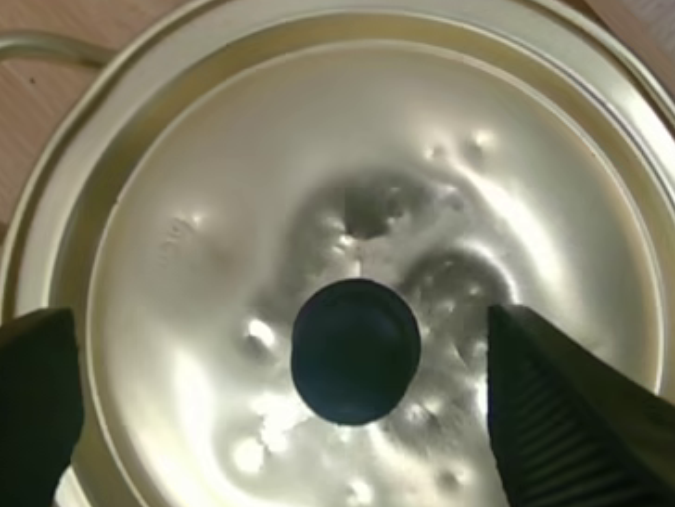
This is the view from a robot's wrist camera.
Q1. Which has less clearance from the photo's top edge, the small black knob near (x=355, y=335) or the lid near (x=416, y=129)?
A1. The lid.

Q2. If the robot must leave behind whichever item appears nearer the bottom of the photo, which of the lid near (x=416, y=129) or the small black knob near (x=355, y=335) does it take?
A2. The lid.

